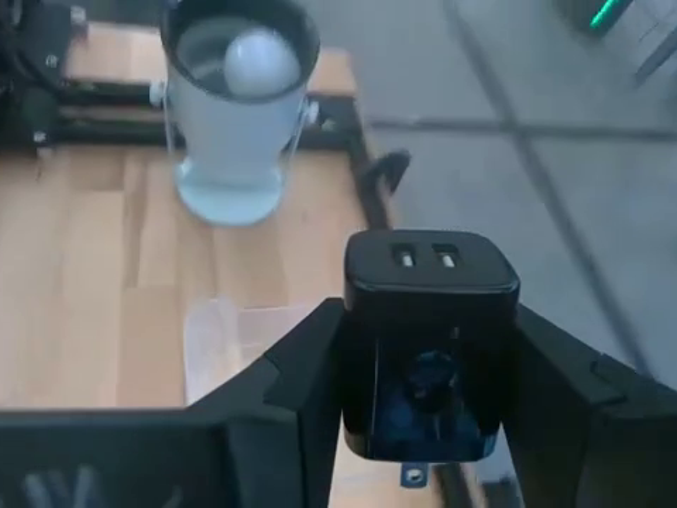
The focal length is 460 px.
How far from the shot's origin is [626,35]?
287.5 centimetres

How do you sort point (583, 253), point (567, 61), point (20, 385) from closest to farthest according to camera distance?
point (20, 385)
point (583, 253)
point (567, 61)

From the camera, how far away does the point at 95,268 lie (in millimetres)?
407

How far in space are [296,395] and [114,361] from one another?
0.357m

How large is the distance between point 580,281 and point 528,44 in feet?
5.135

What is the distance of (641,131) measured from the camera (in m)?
2.370

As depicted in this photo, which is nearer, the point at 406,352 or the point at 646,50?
the point at 406,352

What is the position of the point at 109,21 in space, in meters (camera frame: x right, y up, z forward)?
(-0.287, 0.291, 0.588)

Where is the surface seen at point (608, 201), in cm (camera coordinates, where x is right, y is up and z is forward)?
(120.9, 23.6, 198.4)

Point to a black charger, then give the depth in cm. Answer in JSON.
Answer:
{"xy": [428, 346], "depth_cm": 8.6}

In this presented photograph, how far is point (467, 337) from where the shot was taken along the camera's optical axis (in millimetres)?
85

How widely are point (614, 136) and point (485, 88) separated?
2.396 ft

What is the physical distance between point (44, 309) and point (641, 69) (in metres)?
3.398

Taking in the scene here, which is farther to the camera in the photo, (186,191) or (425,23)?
(425,23)

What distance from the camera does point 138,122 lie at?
1.590 ft

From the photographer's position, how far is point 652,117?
2.472 meters

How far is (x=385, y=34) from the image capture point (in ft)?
7.348

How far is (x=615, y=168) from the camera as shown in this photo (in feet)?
6.993
